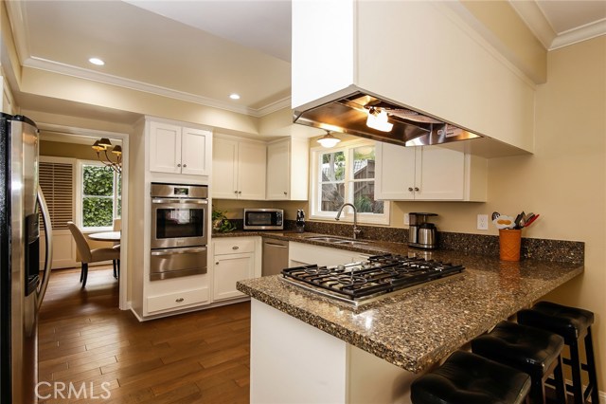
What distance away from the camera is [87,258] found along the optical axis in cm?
436

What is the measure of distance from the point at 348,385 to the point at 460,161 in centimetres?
185

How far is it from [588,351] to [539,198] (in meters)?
0.97

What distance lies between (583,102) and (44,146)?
24.4 ft

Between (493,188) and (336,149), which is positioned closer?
(493,188)

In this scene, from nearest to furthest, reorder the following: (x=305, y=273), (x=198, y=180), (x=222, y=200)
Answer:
(x=305, y=273) < (x=198, y=180) < (x=222, y=200)

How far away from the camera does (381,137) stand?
6.34ft

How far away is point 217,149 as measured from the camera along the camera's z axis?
4016 millimetres

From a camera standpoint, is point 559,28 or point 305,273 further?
point 559,28

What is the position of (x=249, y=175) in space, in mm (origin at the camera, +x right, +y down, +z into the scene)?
(-738, -359, 4324)

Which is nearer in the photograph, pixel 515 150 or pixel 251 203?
pixel 515 150

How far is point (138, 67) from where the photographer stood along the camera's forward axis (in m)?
2.81

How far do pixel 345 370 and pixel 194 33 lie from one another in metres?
2.31

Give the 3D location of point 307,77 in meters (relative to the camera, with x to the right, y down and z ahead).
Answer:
(0.02, -0.49, 1.24)

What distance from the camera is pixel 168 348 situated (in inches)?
106

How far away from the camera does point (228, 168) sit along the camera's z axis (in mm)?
4121

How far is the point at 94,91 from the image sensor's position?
2.94m

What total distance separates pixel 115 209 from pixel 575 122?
709cm

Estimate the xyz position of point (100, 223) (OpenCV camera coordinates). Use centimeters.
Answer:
(-404, 43, 626)

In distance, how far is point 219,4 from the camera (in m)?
1.53

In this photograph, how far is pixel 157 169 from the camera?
3.30 metres

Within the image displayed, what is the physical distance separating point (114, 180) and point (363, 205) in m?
5.30

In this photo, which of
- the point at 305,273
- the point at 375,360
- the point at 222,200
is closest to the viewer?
the point at 375,360
